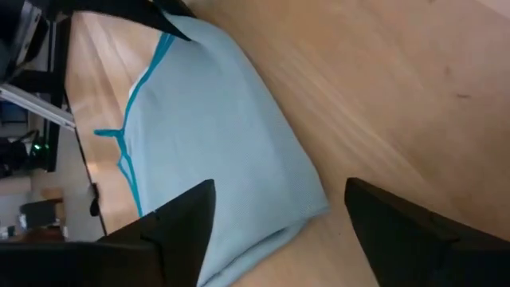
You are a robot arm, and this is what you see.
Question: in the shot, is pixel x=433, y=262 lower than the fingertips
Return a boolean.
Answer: True.

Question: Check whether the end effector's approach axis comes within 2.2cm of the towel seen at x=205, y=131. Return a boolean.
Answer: false

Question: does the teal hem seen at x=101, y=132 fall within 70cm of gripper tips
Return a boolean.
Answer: true

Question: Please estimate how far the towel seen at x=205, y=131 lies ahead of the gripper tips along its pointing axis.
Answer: 7.3cm more.

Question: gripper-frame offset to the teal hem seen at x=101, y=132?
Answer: Go 22.0cm to the left, 5.1cm down and 23.5cm forward.

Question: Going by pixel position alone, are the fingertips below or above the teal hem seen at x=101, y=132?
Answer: In the picture, the fingertips are below the teal hem seen at x=101, y=132.

